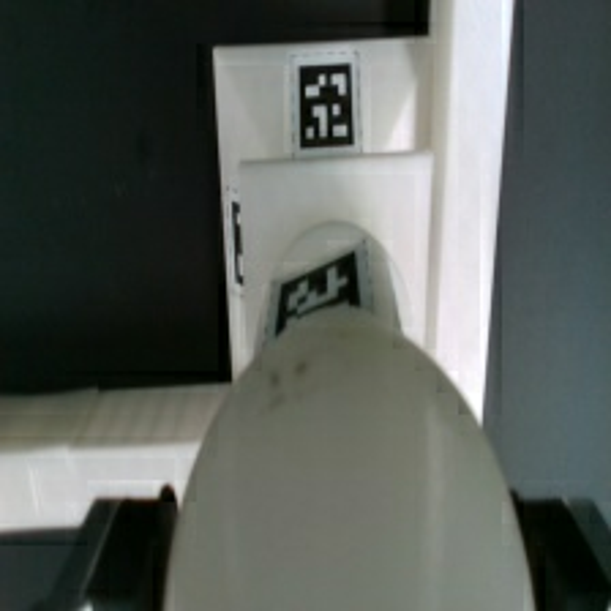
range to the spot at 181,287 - 0.195 m
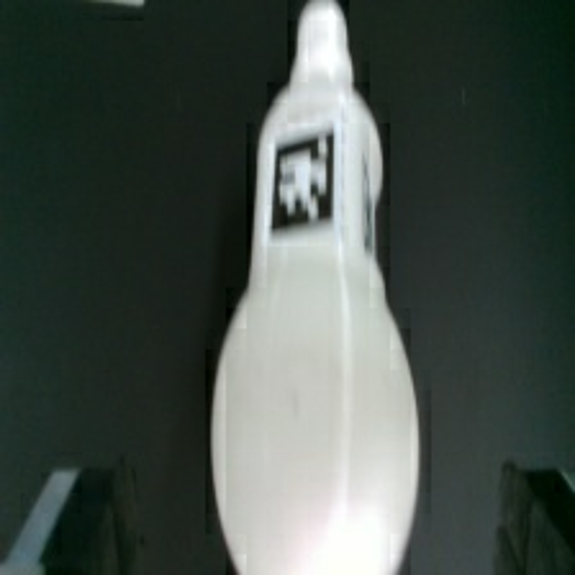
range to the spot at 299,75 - 0.155 m
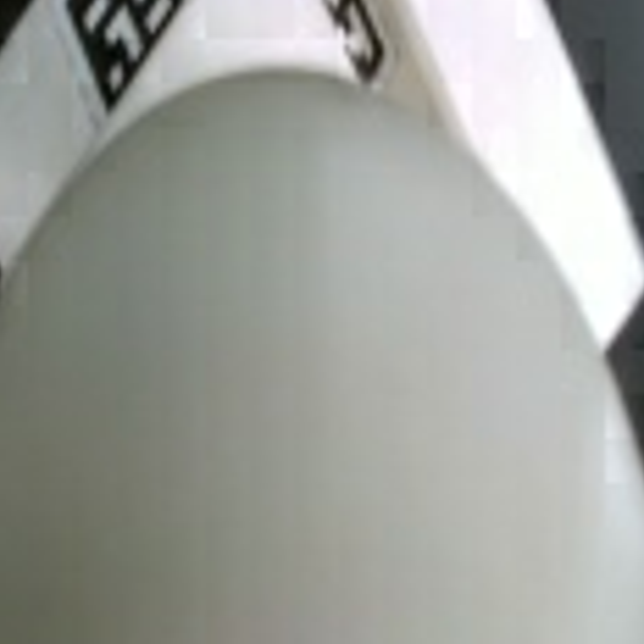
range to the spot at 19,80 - 0.176 m
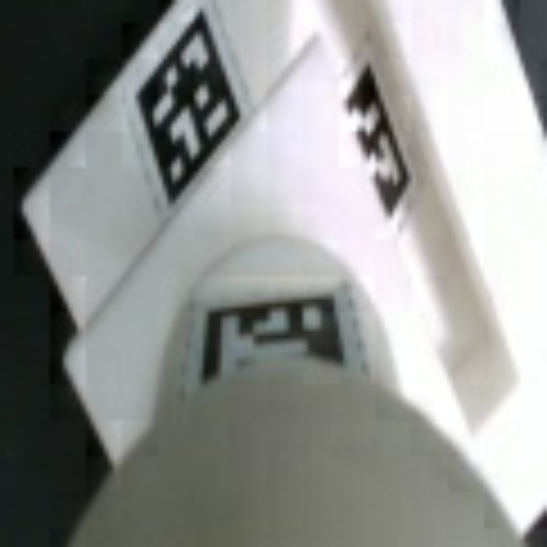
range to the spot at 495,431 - 0.171 m
